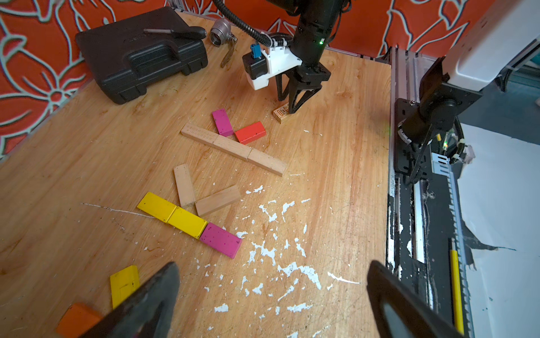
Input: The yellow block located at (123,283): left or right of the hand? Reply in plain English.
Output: Should be left.
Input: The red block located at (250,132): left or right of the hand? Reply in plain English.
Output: Should be left.
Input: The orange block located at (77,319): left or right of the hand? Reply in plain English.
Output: Should be left.
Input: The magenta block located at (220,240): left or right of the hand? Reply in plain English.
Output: Should be left.
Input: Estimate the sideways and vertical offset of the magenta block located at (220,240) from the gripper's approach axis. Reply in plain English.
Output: You'd move 3.2 in left and 5.8 in down.
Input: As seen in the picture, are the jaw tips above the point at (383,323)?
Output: Yes.
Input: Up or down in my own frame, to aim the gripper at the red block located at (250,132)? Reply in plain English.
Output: The gripper should go down.
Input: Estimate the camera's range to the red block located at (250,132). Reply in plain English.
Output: It's about 15.6 in away.
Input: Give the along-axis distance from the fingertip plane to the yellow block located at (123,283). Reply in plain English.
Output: 4.1 in more.
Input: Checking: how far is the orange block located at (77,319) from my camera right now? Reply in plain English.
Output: Somewhere near 9.7 in.
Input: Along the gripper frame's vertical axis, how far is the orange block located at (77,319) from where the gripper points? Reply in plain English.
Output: Shift 7.7 in down.
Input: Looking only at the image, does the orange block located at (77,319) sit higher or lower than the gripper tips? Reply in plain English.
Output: In the image, the orange block located at (77,319) appears lower than the gripper tips.
